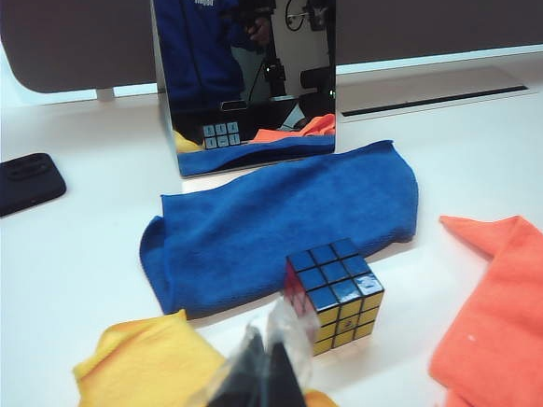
Q1. So is the cube left of the fingers, or right of them? Answer in JSON.
A1. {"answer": "right"}

Q2. Determine the axial distance between the fingertips and the cube. In mm, please. Answer in JSON.
A2. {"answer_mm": 166}

Q3. Measure the gap from the fingertips to the rag. In mm, please. Answer in JSON.
A3. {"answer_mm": 339}

